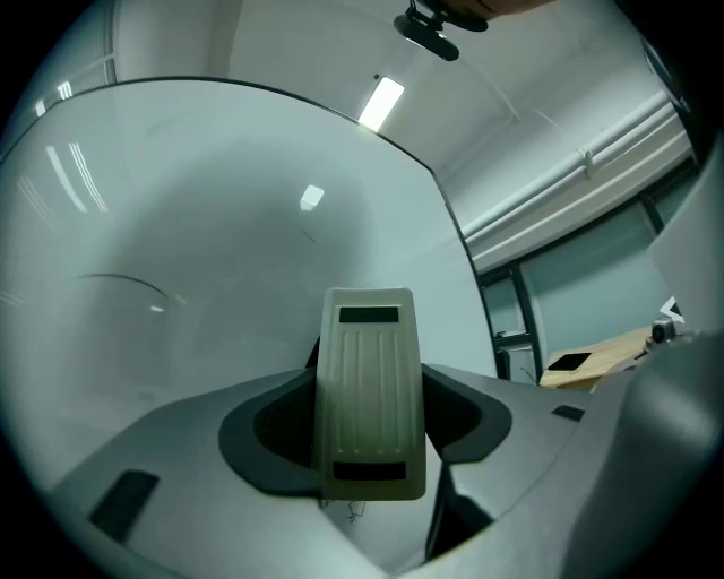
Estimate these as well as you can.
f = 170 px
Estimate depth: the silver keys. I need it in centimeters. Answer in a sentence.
I don't see the silver keys anywhere in the frame.
Give a pixel on the eraser, and its distance along the optical axis in centimeters.
column 364, row 362, 8.2 cm
Give the depth of point column 326, row 182 relative to the camera. I need it in centimeters. Answer in a sentence.
From where the picture was taken, point column 326, row 182 is about 20.8 cm away.
Quick one: depth of point column 356, row 370? I need it in centimeters. Answer in a sentence.
The camera sees point column 356, row 370 at a depth of 8.0 cm.
